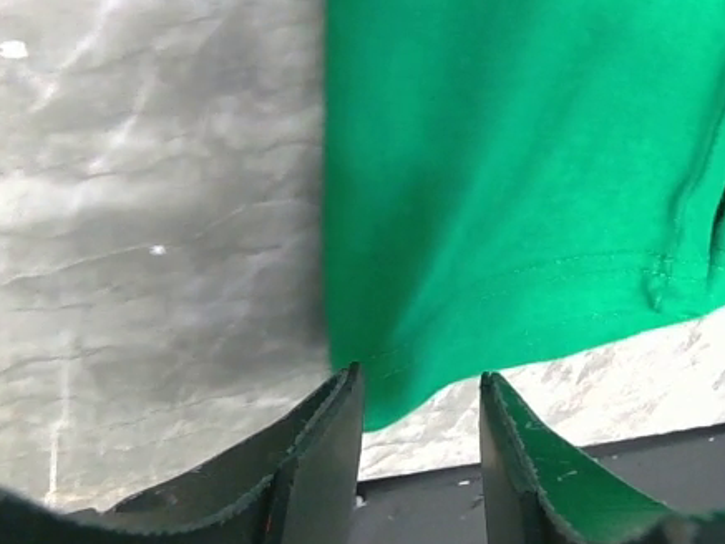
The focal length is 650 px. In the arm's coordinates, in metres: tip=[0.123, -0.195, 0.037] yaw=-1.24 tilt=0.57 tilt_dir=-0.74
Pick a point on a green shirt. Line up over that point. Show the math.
Green shirt: at (583, 103)
Spot straight below the gripper: (374, 324)
Gap right in the picture ≈ 0.061 m
Gap up in the picture ≈ 0.048 m
Picture right, in the arm's axes = (cos(yaw), sin(yaw)) = (cos(-1.24), sin(-1.24)) = (0.325, -0.946)
Picture up, in the arm's axes = (-sin(yaw), cos(yaw)) = (0.946, 0.325)
Move = gap right · picture right + gap up · picture up = 0.061 · (0.325, -0.946) + 0.048 · (0.946, 0.325) = (0.065, -0.042) m
Target = tip + move = (0.123, -0.195) + (0.065, -0.042) = (0.188, -0.237) m
Length of the move = √(0.065² + (-0.042)²) = 0.077 m
Lined up already (within 0.02 m)? 0.077 ≥ 0.02, so no
